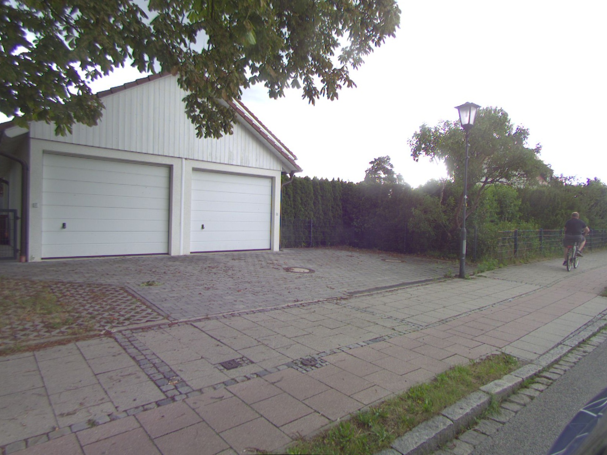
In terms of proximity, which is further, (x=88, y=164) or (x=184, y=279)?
(x=88, y=164)

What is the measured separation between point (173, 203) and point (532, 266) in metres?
10.5

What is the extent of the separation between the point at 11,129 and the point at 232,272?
5.22 metres

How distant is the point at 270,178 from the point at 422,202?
18.9ft

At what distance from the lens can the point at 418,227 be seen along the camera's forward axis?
12876 mm

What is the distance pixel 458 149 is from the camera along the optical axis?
10.9m

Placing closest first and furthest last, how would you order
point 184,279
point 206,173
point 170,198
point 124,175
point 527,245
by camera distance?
point 184,279
point 124,175
point 170,198
point 206,173
point 527,245

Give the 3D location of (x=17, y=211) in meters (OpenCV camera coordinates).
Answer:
(-5.90, -0.31, 7.55)

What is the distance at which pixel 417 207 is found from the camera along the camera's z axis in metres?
12.5

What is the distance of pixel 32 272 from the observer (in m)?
6.62

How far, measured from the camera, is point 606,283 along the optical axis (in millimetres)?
9095

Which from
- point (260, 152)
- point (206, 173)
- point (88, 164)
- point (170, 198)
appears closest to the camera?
point (88, 164)

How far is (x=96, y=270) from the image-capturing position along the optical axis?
7.15 m

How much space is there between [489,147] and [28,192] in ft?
37.7

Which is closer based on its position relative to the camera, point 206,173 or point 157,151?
point 157,151

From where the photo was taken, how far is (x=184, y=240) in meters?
9.90

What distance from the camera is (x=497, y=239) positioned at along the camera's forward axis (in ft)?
40.7

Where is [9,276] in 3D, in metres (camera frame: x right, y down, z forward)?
(-4.95, 0.80, 6.17)

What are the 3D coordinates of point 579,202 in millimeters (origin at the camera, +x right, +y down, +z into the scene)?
(13269, -1175, 18623)

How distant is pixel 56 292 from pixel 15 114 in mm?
2465

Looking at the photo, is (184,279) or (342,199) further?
(342,199)

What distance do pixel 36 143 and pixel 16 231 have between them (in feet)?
5.90

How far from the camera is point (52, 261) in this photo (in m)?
7.72
